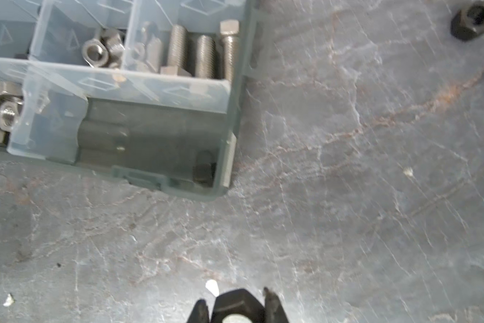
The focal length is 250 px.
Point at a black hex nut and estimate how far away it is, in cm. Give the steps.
Position in the image: (474, 19)
Opposite edges: (465, 5), (481, 34)
Apparent size = √((481 - 465)² + (34 - 5)²) = 33 px
Real size ≈ 2.2 cm
Depth = focal length × real size / apparent size = 250 × 2.2 / 33 = 16.7 cm
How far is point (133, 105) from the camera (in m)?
0.218
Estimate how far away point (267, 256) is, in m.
0.185
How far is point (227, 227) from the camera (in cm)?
19.2
